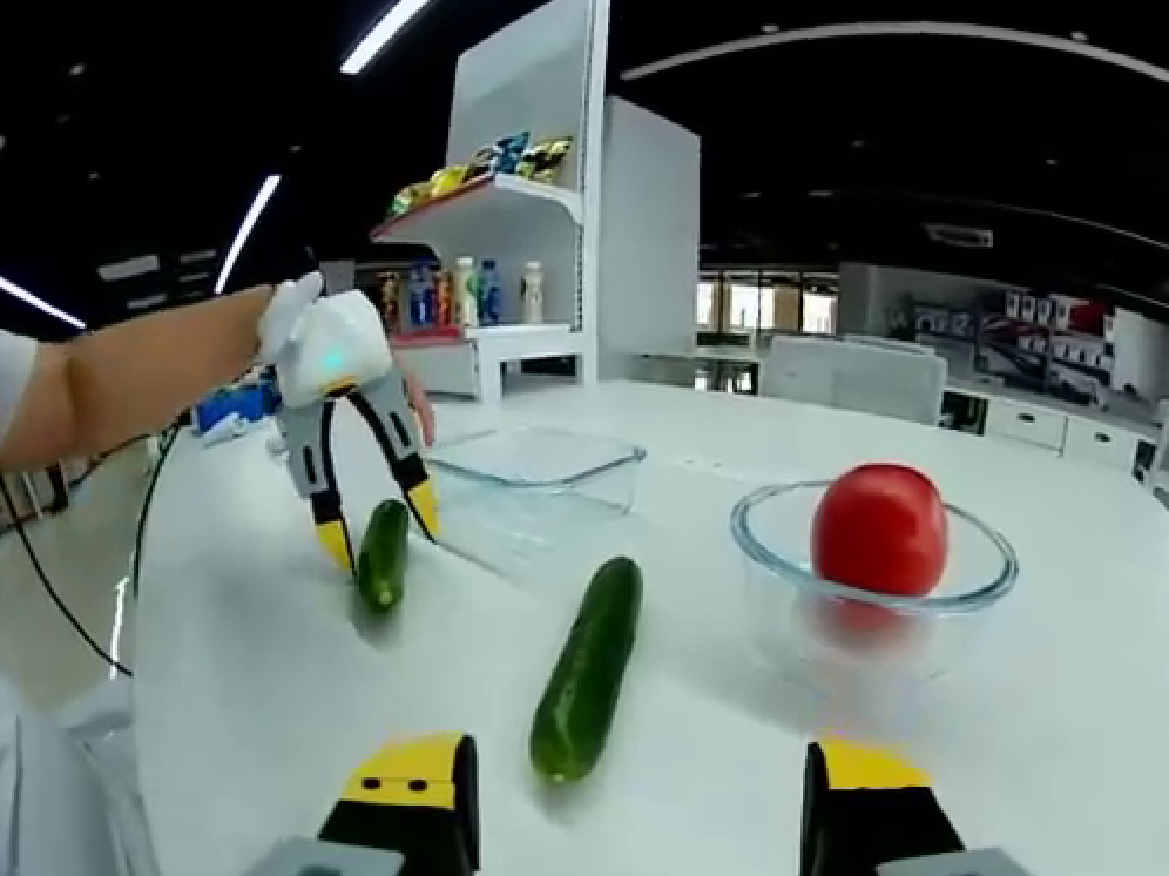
The estimated width of the cucumber near (569, 726) is 2.8cm.
Measured from the camera, the tomato near (879, 522) is 19.3cm away.
The nearer to the camera, of the cucumber near (569, 726) and the bowl near (841, 639), is the cucumber.
The cucumber near (569, 726) and the bowl near (841, 639) are 16.9cm apart.
